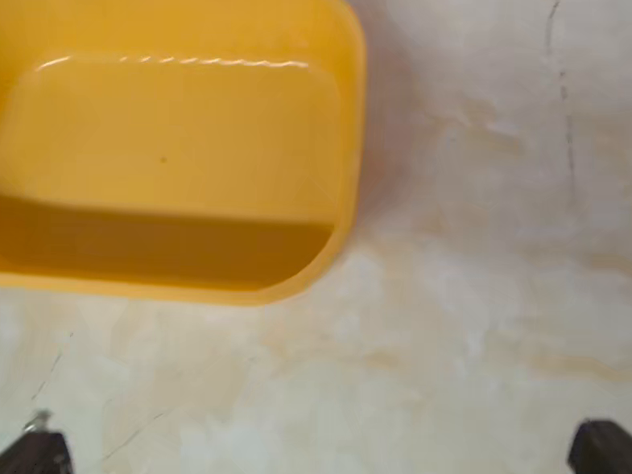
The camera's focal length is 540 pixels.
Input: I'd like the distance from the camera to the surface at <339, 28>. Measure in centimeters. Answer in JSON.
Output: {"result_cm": 27.7}
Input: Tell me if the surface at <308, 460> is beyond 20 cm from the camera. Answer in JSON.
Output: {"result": true}
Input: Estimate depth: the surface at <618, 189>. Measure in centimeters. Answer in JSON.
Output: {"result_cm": 30.0}
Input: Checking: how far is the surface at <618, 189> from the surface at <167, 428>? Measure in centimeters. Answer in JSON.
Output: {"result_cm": 27.0}
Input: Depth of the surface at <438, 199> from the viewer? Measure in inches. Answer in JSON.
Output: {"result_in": 12.1}
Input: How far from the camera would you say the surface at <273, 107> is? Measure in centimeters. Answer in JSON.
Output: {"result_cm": 32.8}
